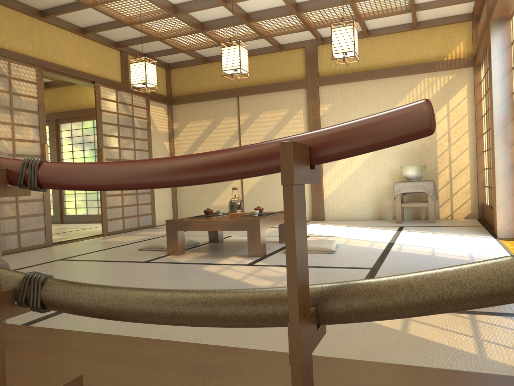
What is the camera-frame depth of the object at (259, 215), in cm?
456.2
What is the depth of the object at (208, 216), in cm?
474.1
